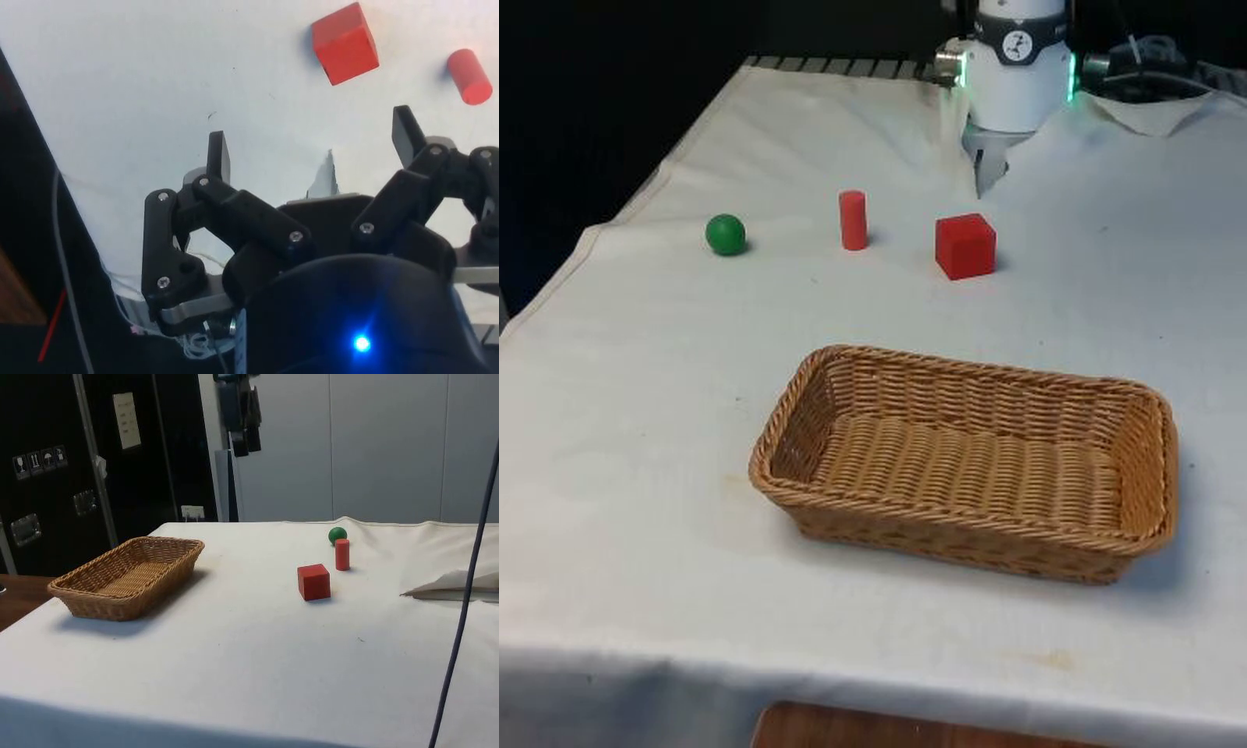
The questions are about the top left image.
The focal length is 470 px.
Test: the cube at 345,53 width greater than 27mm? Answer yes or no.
Yes.
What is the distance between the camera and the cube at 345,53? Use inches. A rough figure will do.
18in.
